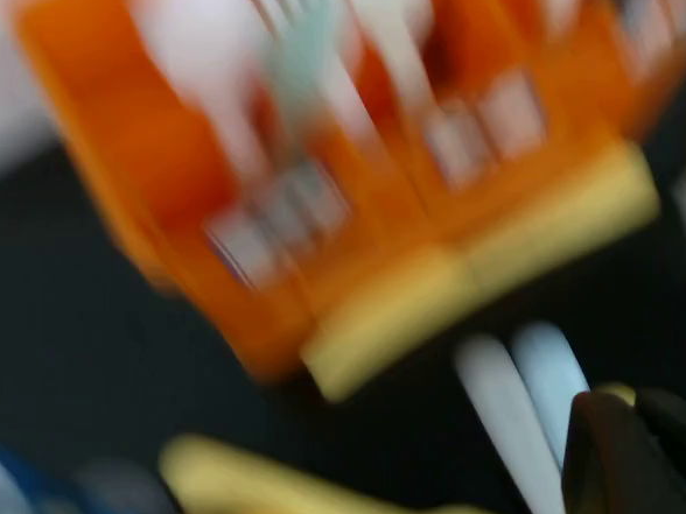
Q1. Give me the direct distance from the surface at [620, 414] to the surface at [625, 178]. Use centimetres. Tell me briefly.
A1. 23.8cm or so.

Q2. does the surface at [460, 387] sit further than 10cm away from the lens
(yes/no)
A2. Yes.

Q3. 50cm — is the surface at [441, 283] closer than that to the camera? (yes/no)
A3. Yes.

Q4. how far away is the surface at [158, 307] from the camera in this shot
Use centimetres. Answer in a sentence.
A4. I'd say 32.5cm.

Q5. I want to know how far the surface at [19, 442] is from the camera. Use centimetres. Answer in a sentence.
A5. The camera is 30.2cm from the surface at [19, 442].

